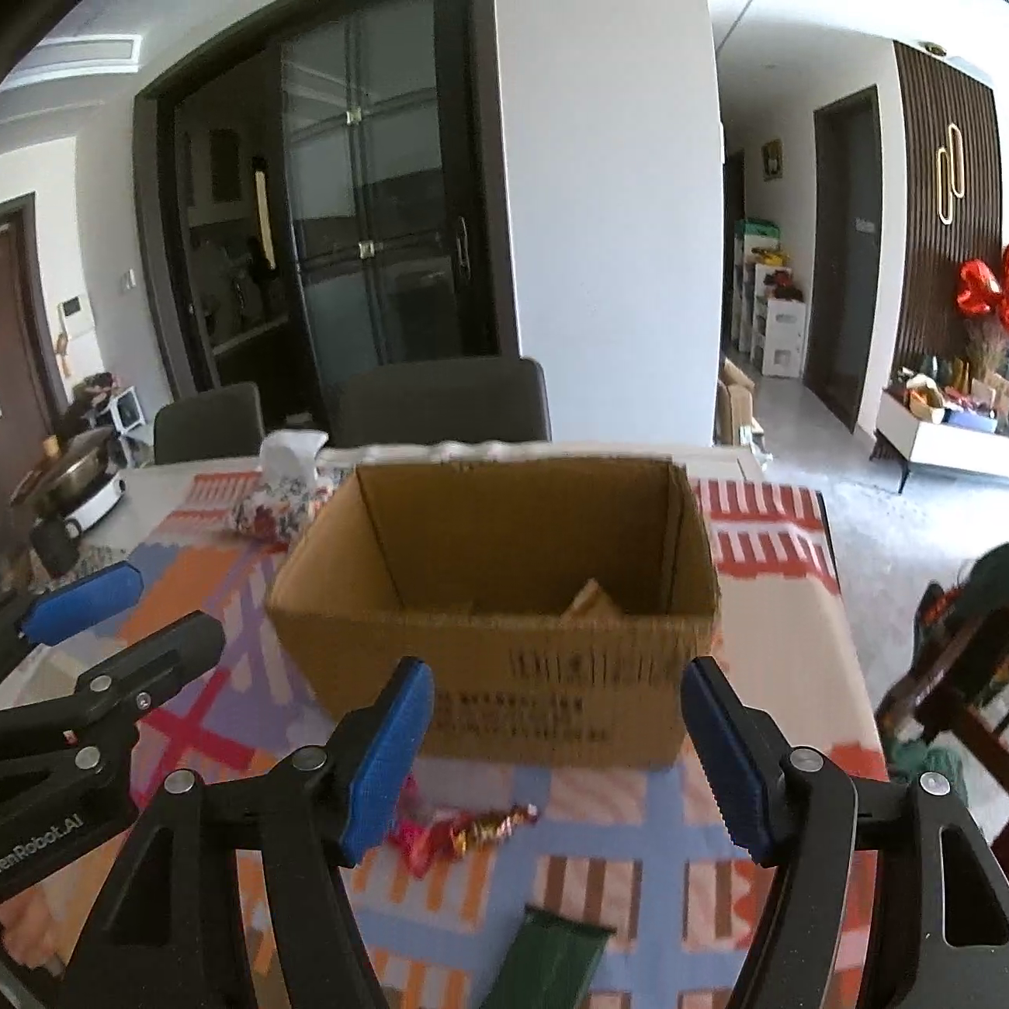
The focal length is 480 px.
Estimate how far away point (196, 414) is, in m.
0.82
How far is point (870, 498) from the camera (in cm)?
183.4
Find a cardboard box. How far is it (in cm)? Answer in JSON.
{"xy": [461, 565], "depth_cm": 37.2}
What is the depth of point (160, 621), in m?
0.41
